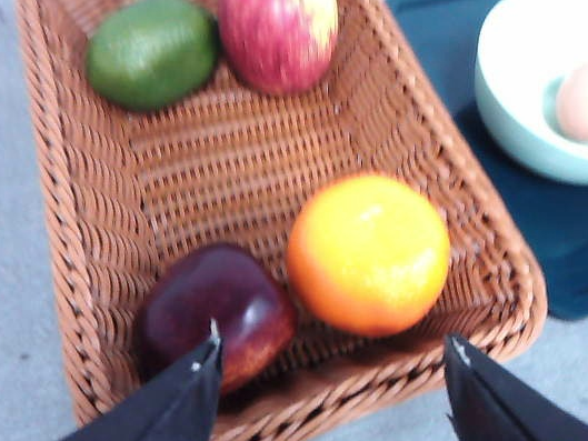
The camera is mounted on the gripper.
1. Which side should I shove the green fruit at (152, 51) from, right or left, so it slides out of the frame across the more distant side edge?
left
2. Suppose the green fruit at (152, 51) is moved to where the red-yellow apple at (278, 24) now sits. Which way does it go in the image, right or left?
right
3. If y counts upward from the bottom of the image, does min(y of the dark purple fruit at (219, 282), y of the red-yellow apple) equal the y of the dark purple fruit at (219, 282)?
yes
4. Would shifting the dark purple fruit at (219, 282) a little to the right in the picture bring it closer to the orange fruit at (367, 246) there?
yes
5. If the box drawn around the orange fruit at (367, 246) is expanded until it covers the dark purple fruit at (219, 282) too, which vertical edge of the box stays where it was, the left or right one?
right
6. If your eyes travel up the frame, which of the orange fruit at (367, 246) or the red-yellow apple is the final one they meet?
the red-yellow apple
